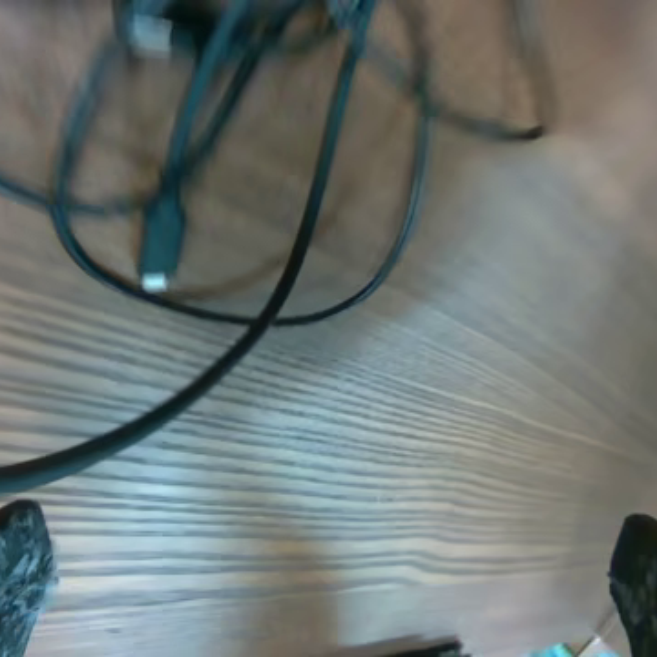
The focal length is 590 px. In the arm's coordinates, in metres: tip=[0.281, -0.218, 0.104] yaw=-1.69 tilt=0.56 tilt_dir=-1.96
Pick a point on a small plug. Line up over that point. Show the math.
Small plug: pixel (161, 247)
Where the gripper would land: (135, 250)
Offset right in the picture ≈ 0.007 m
Offset up in the picture ≈ 0.000 m
Picture right, in the arm's axes = (cos(yaw), sin(yaw)) = (cos(-1.69), sin(-1.69)) = (-0.119, -0.993)
Picture up, in the arm's axes = (-sin(yaw), cos(yaw)) = (0.993, -0.119)
Move = offset right × picture right + offset up × picture up = 0.007 × (-0.119, -0.993) + 0.000 × (0.993, -0.119) = (-0.001, -0.007) m
Goal = tip + move = (0.281, -0.218) + (-0.001, -0.007) = (0.280, -0.225) m
Length of the move = √((-0.001)² + (-0.007)²) = 0.007 m
Lined up already (within 0.02 m)? 0.007 < 0.02, so yes
